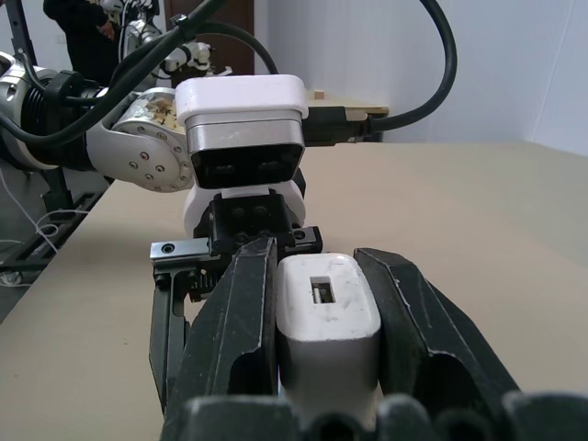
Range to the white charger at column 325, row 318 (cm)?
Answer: Estimated at 7.5 cm.
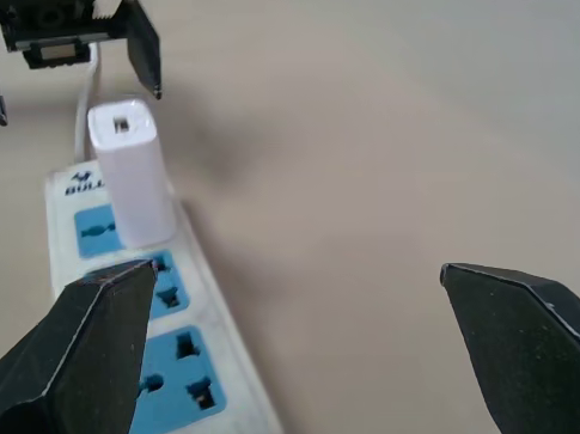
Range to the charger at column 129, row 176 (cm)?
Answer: Estimated at 17.7 cm.
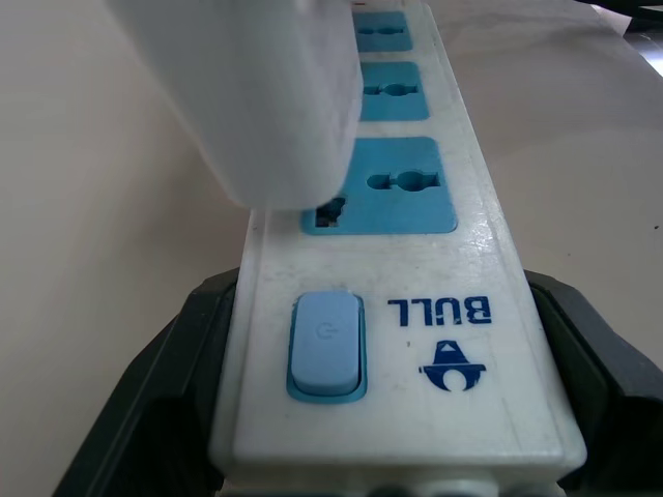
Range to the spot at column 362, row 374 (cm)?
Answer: Estimated at 6.4 cm.
